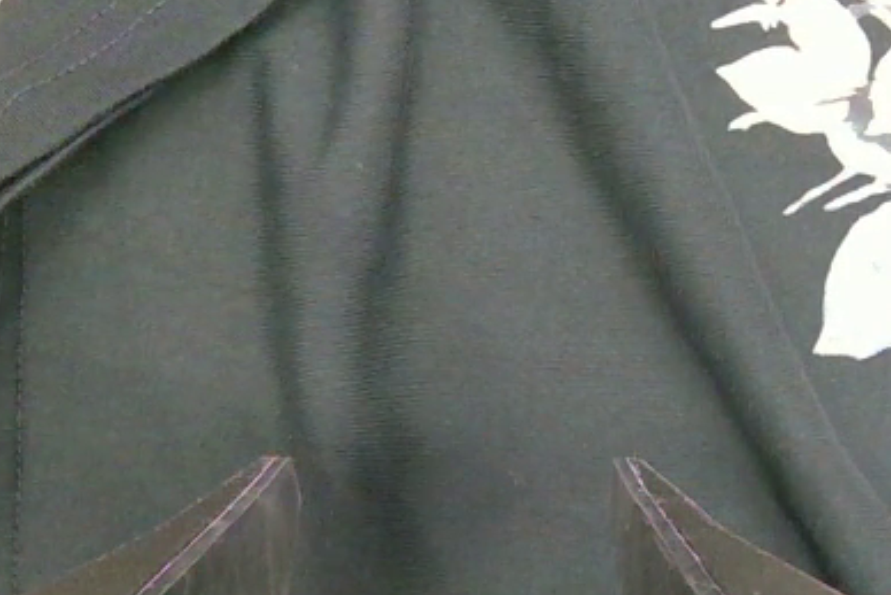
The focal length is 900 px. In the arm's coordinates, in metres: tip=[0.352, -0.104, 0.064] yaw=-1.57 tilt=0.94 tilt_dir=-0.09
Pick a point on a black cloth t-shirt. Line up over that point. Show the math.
Black cloth t-shirt: at (352, 161)
Spot straight below the gripper: (430, 468)
Offset right in the picture: about -0.018 m
Offset up in the picture: about 0.068 m
Picture right, in the arm's axes = (cos(yaw), sin(yaw)) = (cos(-1.57), sin(-1.57)) = (0.001, -1.000)
Picture up, in the arm's axes = (-sin(yaw), cos(yaw)) = (1.000, 0.001)
Move = offset right * picture right + offset up * picture up = -0.018 * (0.001, -1.000) + 0.068 * (1.000, 0.001) = (0.068, 0.018) m
New position = tip + move = (0.352, -0.104) + (0.068, 0.018) = (0.420, -0.086) m
Length of the move = sqrt(0.068^2 + 0.018^2) = 0.070 m
Already lined up (within 0.02 m)? 0.070 >= 0.02, so no
